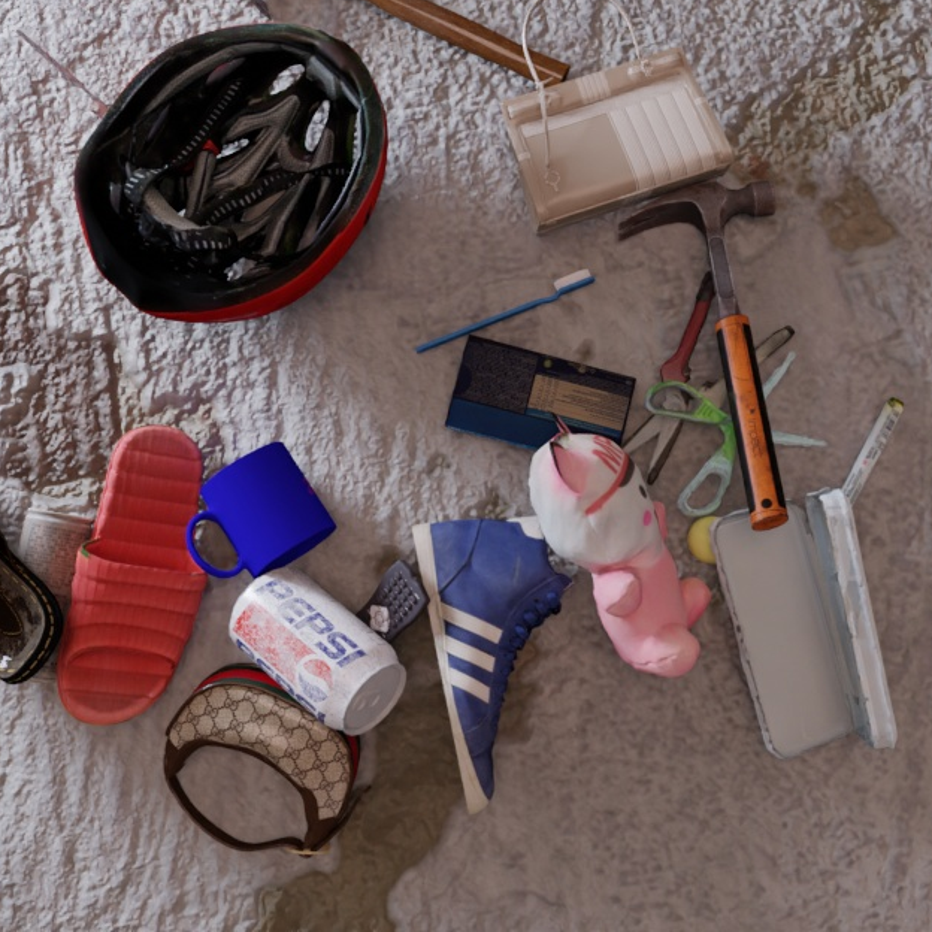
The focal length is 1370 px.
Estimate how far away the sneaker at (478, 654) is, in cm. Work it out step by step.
Edges: (426, 522), (484, 808)
Real size across the line of sight ≈ 23.5 cm
Size in the image = √((484 − 426)² + (808 − 522)²) = 292 px
Distance = focal length × real size ÷ size in the image = 1370 × 23.5 ÷ 292 = 110.3 cm
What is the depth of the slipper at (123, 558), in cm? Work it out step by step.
Edges: (168, 425), (113, 723)
Real size across the line of sight ≈ 24.5 cm
Size in the image = √((168 − 113)² + (723 − 425)²) = 303 px
Distance = focal length × real size ÷ size in the image = 1370 × 24.5 ÷ 303 = 110.8 cm
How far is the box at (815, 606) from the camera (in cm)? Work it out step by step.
Edges: (823, 490), (875, 748)
Real size across the line of sight ≈ 21.2 cm
Size in the image = √((875 − 823)² + (748 − 490)²) = 263 px
Distance = focal length × real size ÷ size in the image = 1370 × 21.2 ÷ 263 = 110.4 cm
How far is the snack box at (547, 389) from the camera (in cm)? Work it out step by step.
Edges: (456, 380), (626, 425)
Real size across the line of sight ≈ 14.9 cm
Size in the image = √((626 − 456)² + (425 − 380)²) = 176 px
Distance = focal length × real size ÷ size in the image = 1370 × 14.9 ÷ 176 = 116.0 cm
